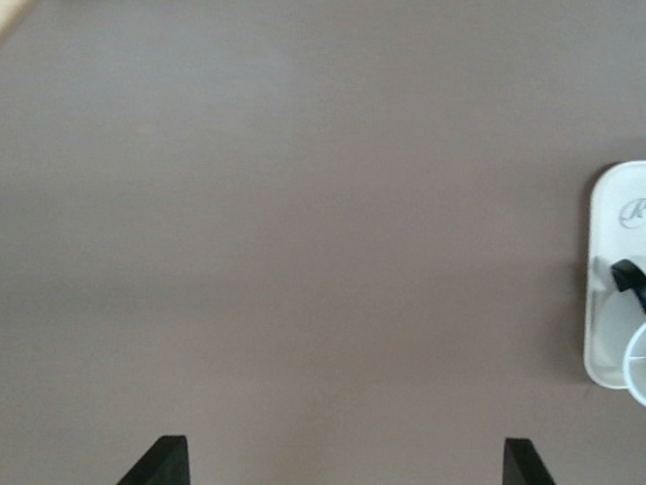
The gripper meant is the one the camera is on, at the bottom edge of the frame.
Along the approach direction, how far must the gripper still advance to reach the black handle? Use inches. Roughly is fine.
Answer: 11
Should the jaws be shifted right to match up with the black handle? Return a boolean.
Answer: true
